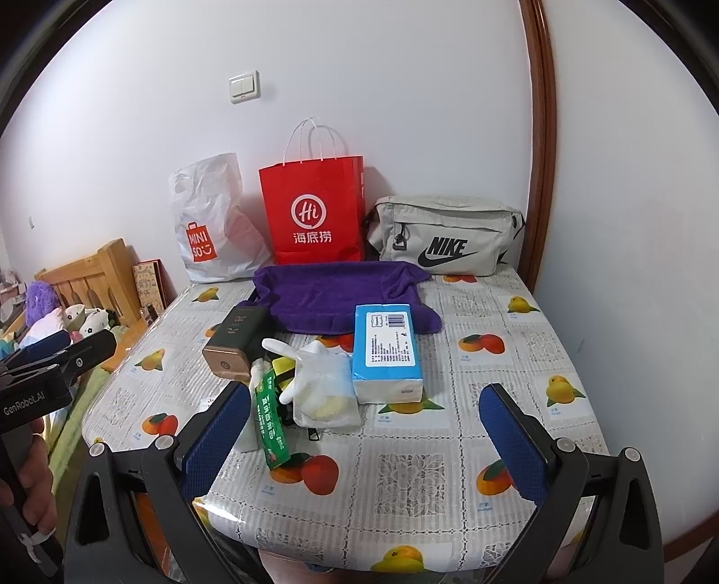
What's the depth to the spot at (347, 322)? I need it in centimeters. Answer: ~47.9 cm
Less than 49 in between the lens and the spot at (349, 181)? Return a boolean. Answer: true
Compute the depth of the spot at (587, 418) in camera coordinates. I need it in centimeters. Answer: ~28.9 cm
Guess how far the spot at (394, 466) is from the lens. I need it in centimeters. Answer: ~28.6 cm
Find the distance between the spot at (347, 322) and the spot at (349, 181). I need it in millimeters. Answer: ~320 mm
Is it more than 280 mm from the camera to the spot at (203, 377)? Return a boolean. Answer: true
